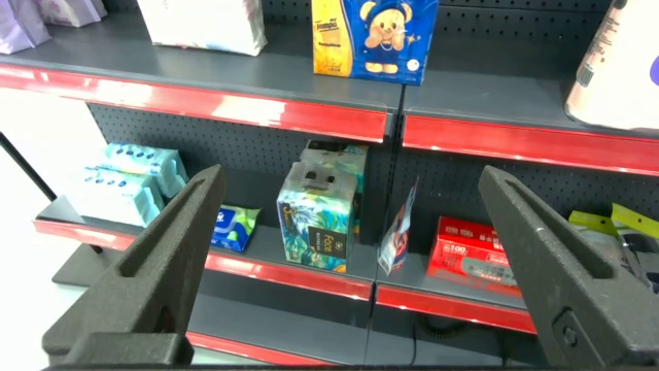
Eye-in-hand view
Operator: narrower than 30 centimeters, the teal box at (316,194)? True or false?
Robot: True.
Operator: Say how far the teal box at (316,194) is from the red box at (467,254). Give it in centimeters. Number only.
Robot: 30.9
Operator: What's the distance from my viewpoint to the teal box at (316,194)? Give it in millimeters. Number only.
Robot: 615
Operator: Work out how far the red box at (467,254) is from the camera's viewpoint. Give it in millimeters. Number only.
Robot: 643
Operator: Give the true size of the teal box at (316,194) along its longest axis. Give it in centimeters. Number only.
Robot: 21.2
